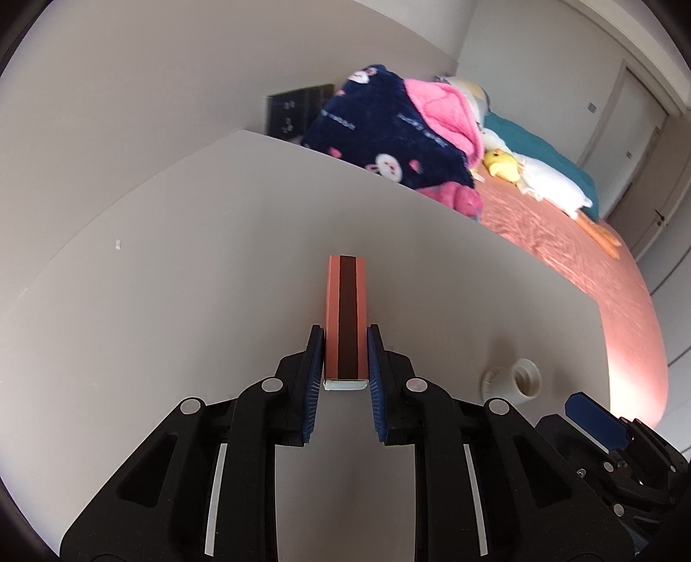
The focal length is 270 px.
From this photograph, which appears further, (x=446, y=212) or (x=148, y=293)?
(x=446, y=212)

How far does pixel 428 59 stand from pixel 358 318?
127.8 centimetres

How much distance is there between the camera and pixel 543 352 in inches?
6.14

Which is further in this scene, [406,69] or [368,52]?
[406,69]

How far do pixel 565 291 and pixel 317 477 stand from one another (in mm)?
275

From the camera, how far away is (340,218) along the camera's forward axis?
203 millimetres

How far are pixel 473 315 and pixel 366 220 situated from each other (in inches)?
4.22

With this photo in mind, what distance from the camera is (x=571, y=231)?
38.20 inches

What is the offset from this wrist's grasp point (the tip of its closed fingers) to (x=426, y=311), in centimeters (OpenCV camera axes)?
(5.0, -1.3, 3.2)

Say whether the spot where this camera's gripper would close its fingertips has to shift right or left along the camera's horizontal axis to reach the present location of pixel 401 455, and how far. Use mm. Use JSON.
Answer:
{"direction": "right", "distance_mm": 26}

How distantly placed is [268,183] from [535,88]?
112.35 inches

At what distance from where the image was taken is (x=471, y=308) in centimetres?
17.0

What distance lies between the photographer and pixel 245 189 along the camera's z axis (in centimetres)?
20.7

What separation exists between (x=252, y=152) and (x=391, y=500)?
1.015 feet

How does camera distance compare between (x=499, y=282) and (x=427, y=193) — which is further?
(x=427, y=193)

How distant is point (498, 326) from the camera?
16.5cm

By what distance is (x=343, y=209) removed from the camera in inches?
8.31

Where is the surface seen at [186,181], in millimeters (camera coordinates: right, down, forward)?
(-148, -87, 203)

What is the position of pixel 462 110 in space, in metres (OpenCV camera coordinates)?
(0.175, -0.251, 0.321)

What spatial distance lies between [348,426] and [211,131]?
0.313 metres

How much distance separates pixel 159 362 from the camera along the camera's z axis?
0.110 m

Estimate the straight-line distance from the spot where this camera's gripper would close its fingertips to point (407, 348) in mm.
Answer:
37

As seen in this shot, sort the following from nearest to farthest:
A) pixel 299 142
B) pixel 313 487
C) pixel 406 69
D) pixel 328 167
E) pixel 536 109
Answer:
pixel 313 487
pixel 328 167
pixel 299 142
pixel 406 69
pixel 536 109

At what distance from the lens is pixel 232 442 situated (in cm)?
5.3

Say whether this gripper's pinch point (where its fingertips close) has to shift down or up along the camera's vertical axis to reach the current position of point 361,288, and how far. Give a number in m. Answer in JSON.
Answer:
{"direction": "up", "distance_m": 0.029}

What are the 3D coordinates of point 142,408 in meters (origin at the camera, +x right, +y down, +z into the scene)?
(-0.103, 0.066, 0.092)

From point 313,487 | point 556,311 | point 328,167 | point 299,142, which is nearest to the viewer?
point 313,487
